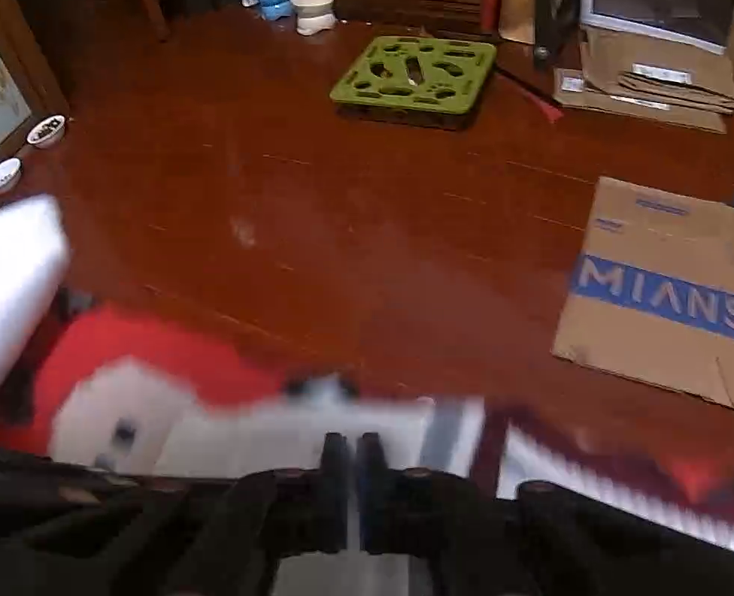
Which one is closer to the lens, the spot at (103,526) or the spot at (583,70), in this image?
The spot at (103,526).
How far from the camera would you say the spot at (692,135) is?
963 mm.
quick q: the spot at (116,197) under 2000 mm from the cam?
Yes.
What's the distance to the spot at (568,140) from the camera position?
1013 mm.
